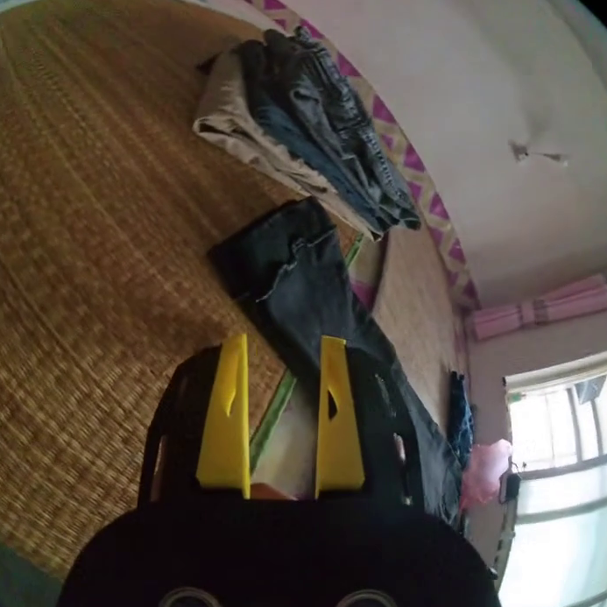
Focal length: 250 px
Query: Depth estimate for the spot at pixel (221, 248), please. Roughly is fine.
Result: About 0.19 m.
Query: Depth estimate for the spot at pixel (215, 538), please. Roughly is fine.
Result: About 0.04 m.
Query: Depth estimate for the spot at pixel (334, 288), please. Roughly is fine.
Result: About 0.30 m.
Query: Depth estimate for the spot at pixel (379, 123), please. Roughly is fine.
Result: About 1.37 m.
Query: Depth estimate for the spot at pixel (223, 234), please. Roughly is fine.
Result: About 0.21 m.
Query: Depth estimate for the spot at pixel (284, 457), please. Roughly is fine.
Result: About 0.21 m.
